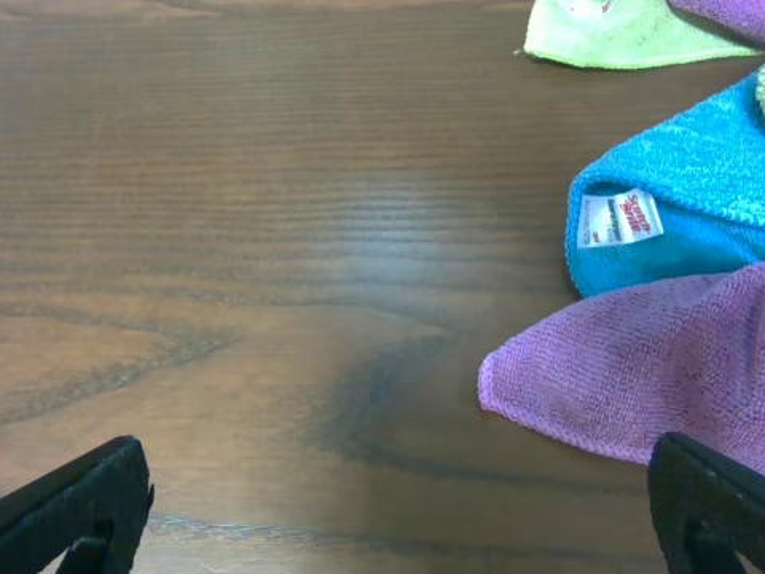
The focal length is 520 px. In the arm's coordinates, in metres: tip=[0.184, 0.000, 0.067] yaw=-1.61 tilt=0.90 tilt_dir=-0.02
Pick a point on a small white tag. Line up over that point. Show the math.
Small white tag: pixel (620, 220)
Spot straight below the gripper: (394, 506)
Gap right in the picture ≈ 0.087 m
Gap up in the picture ≈ 0.100 m
Picture right, in the arm's axes = (cos(yaw), sin(yaw)) = (cos(-1.61), sin(-1.61)) = (-0.039, -0.999)
Picture up, in the arm's axes = (-sin(yaw), cos(yaw)) = (0.999, -0.039)
Move = gap right × picture right + gap up × picture up = 0.087 × (-0.039, -0.999) + 0.100 × (0.999, -0.039) = (0.097, -0.091) m
Target = tip + move = (0.184, 0.000) + (0.097, -0.091) = (0.281, -0.091) m
Distance to move = √(0.097² + (-0.091)²) = 0.133 m
Already lined up (within 0.02 m)? 0.133 ≥ 0.02, so no
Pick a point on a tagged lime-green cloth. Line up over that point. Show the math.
Tagged lime-green cloth: pixel (623, 34)
Spot straight below the gripper: (394, 506)
Gap right in the picture ≈ 0.105 m
Gap up in the picture ≈ 0.199 m
Picture right, in the arm's axes = (cos(yaw), sin(yaw)) = (cos(-1.61), sin(-1.61)) = (-0.039, -0.999)
Picture up, in the arm's axes = (-sin(yaw), cos(yaw)) = (0.999, -0.039)
Move = gap right × picture right + gap up × picture up = 0.105 × (-0.039, -0.999) + 0.199 × (0.999, -0.039) = (0.195, -0.113) m
Target = tip + move = (0.184, 0.000) + (0.195, -0.113) = (0.379, -0.113) m
Distance to move = √(0.195² + (-0.113)²) = 0.225 m
Already lined up (within 0.02 m)? 0.225 ≥ 0.02, so no
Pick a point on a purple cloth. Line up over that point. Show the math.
Purple cloth: pixel (743, 357)
Spot straight below the gripper: (394, 506)
Gap right in the picture ≈ 0.099 m
Gap up in the picture ≈ 0.036 m
Picture right, in the arm's axes = (cos(yaw), sin(yaw)) = (cos(-1.61), sin(-1.61)) = (-0.039, -0.999)
Picture up, in the arm's axes = (-sin(yaw), cos(yaw)) = (0.999, -0.039)
Move = gap right × picture right + gap up × picture up = 0.099 × (-0.039, -0.999) + 0.036 × (0.999, -0.039) = (0.032, -0.100) m
Target = tip + move = (0.184, 0.000) + (0.032, -0.100) = (0.216, -0.100) m
Distance to move = √(0.032² + (-0.100)²) = 0.105 m
Already lined up (within 0.02 m)? 0.105 ≥ 0.02, so no
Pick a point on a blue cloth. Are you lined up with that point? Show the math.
Blue cloth: pixel (751, 193)
Spot straight below the gripper: (394, 506)
Gap right in the picture ≈ 0.125 m
Gap up in the picture ≈ 0.099 m
Picture right, in the arm's axes = (cos(yaw), sin(yaw)) = (cos(-1.61), sin(-1.61)) = (-0.039, -0.999)
Picture up, in the arm's axes = (-sin(yaw), cos(yaw)) = (0.999, -0.039)
Move = gap right × picture right + gap up × picture up = 0.125 × (-0.039, -0.999) + 0.099 × (0.999, -0.039) = (0.094, -0.129) m
Target = tip + move = (0.184, 0.000) + (0.094, -0.129) = (0.278, -0.129) m
Distance to move = √(0.094² + (-0.129)²) = 0.160 m
Lined up (within 0.02 m)? 0.160 ≥ 0.02, so no
